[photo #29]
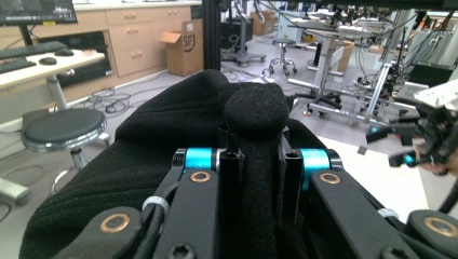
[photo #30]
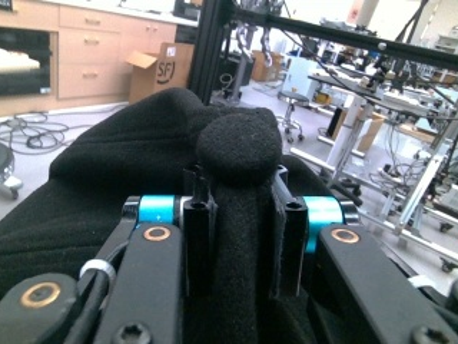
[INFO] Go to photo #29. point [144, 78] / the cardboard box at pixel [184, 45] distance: 64 centimeters
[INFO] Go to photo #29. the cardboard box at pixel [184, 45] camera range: 287 centimeters
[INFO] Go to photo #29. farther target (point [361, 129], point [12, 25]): Point [361, 129]
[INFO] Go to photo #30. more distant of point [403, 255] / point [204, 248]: Point [403, 255]
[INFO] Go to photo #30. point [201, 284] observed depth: 9 centimeters
